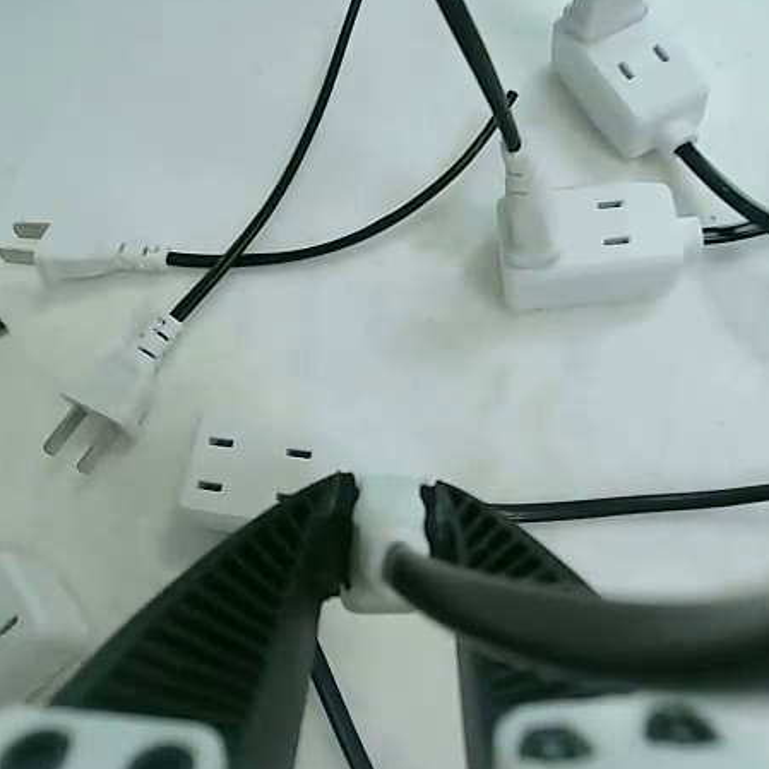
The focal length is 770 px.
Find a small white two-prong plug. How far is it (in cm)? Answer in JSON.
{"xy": [113, 394], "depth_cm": 23.2}
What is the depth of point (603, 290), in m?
0.229
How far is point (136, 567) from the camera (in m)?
0.219
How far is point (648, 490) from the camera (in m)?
0.210
